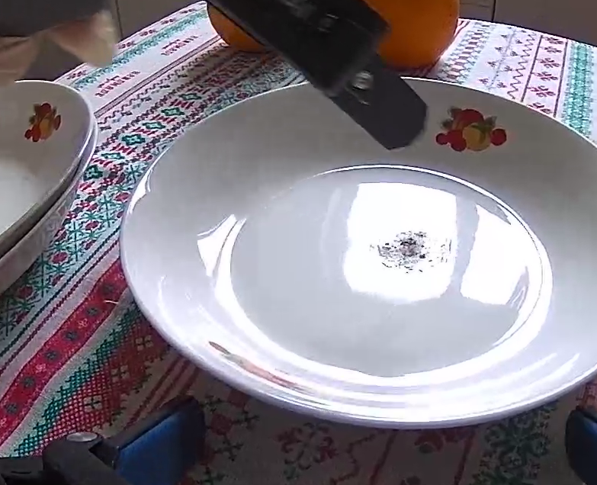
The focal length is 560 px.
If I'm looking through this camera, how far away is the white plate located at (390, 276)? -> Around 20.2 cm.
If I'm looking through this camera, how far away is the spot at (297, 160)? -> Around 24.6 cm.
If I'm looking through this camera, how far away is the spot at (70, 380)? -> Around 17.3 cm.
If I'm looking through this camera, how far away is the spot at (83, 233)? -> Around 23.5 cm.
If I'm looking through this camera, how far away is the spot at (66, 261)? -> Around 22.1 cm.
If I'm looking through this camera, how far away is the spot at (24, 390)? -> Around 17.1 cm.
